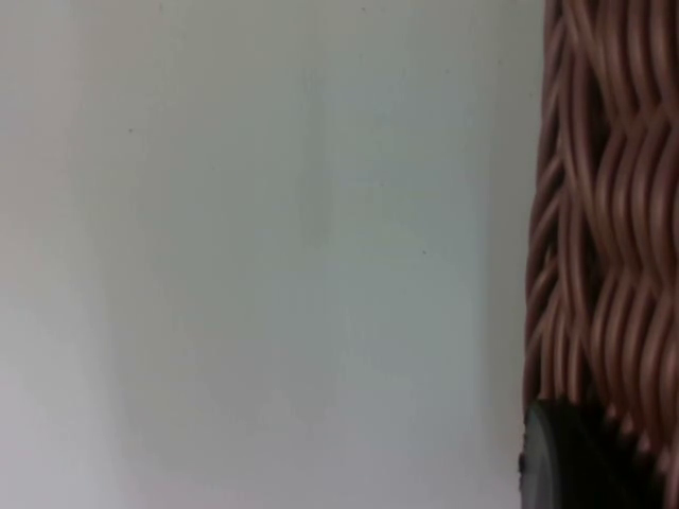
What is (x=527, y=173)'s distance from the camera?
0.27 metres

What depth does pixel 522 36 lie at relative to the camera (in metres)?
0.26

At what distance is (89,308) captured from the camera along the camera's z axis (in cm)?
22.7

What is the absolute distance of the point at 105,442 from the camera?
23.5 cm

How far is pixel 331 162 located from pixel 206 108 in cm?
4.9

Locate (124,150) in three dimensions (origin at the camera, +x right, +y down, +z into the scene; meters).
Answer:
(-0.074, -0.040, 0.223)

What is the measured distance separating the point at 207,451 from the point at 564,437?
158 mm

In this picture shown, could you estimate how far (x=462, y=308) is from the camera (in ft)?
0.88

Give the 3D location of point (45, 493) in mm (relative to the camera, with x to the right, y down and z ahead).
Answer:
(-105, 80, 231)

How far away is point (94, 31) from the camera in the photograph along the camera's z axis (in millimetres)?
215

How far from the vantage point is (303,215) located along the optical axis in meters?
0.24

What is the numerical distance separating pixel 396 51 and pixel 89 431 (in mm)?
177

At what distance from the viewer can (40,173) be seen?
0.22m

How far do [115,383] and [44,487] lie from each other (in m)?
0.04

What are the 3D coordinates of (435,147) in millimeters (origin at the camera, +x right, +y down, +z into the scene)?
(36, -46, 254)

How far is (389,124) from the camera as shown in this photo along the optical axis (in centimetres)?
24.7

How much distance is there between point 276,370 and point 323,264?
45 millimetres

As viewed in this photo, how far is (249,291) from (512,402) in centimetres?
12.1
